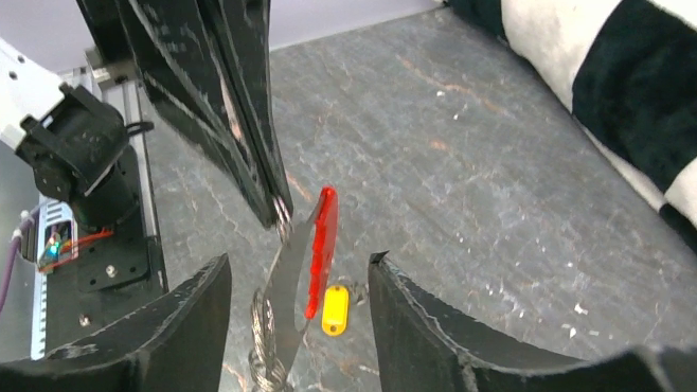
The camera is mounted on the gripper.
Prompt: If the gripper were to line up with the yellow key seen at column 335, row 309, would it shift left or right?
Response: right

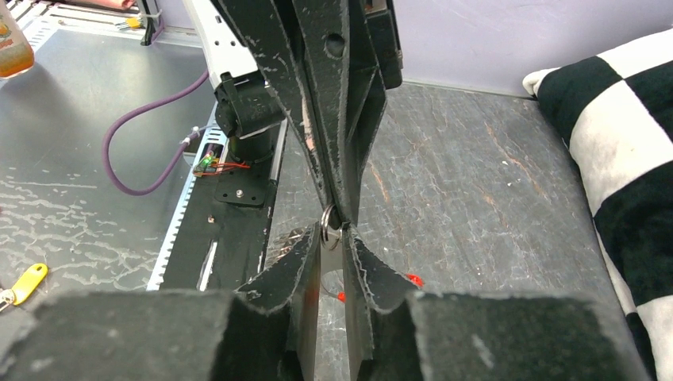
Prompt: If the gripper were to line up with the yellow key seen at column 33, row 275, would it shift left or right?
Response: left

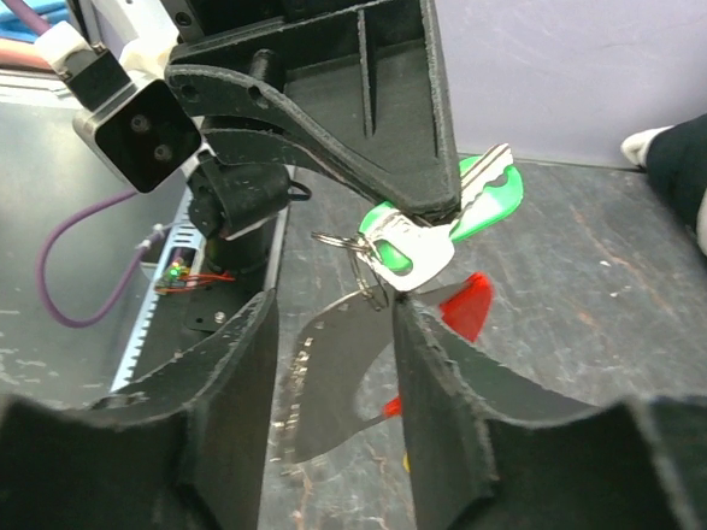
Prompt: If the gripper were to line up with the green key seen at column 498, row 204, would it shift left or right?
Response: right

